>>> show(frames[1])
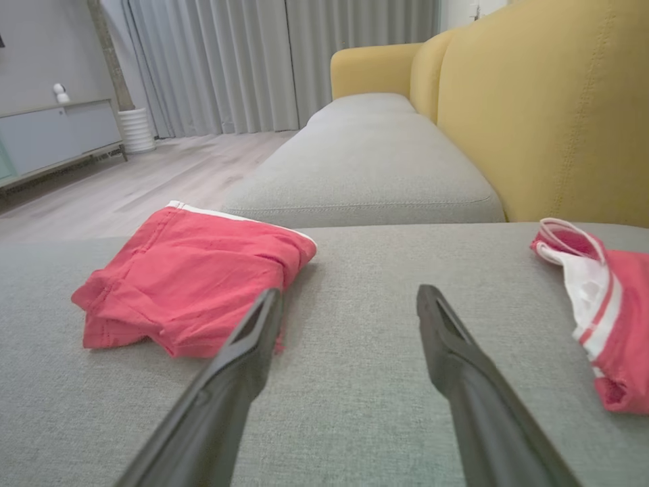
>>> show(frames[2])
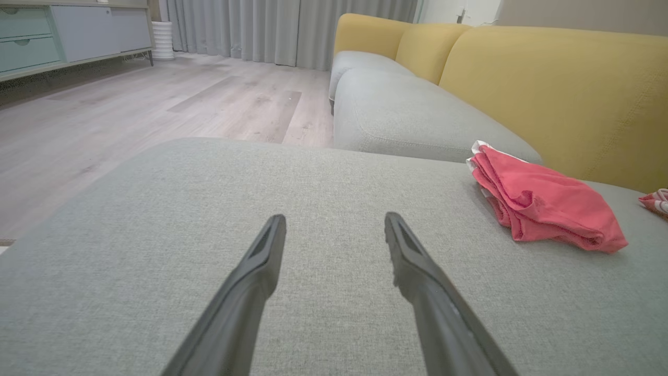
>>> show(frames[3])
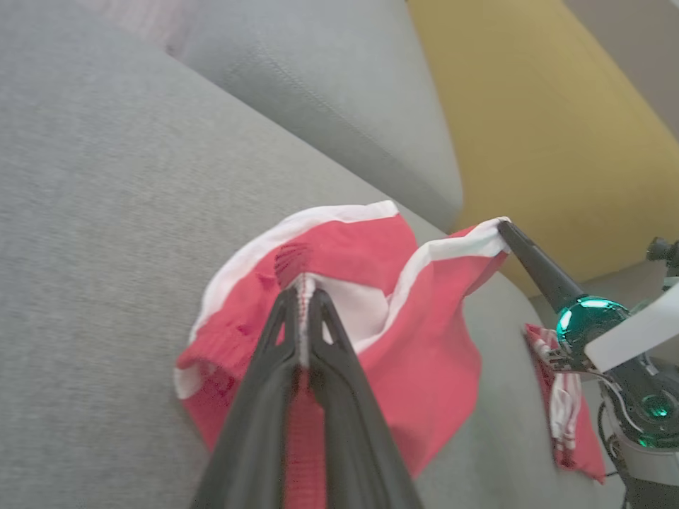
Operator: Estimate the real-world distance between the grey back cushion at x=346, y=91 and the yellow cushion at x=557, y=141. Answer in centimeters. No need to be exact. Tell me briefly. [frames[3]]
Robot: Roughly 46 centimetres in a straight line.
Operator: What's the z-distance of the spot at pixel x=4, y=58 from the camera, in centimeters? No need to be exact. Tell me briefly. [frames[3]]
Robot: The depth is 17 centimetres.
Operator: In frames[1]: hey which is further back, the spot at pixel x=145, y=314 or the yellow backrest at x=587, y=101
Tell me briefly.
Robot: The yellow backrest at x=587, y=101 is further.
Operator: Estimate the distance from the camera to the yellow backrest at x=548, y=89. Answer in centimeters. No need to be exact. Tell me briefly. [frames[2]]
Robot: Maybe 77 centimetres.
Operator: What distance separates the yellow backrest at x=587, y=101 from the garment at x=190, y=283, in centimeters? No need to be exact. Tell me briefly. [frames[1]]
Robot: Estimated: 54 centimetres.
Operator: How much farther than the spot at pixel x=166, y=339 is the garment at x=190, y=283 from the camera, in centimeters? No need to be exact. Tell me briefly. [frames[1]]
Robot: Close to 3 centimetres.
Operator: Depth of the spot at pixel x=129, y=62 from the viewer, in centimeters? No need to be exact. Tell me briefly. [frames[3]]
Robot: That's 23 centimetres.
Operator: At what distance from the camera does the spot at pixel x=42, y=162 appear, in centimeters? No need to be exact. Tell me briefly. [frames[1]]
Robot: Approximately 221 centimetres.
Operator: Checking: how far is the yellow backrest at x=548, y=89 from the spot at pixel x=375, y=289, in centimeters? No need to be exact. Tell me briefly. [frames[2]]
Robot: About 94 centimetres apart.
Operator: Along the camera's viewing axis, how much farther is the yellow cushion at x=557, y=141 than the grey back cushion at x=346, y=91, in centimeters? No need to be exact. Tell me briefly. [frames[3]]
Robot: Around 19 centimetres deeper.
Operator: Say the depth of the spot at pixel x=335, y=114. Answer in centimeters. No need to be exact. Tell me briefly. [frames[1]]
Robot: Looks like 156 centimetres.
